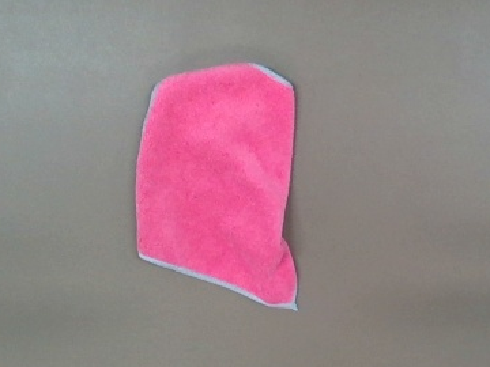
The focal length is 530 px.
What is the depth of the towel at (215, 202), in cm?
56.9
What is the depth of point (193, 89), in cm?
54.6
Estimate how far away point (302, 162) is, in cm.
56.4
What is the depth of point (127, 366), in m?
0.601
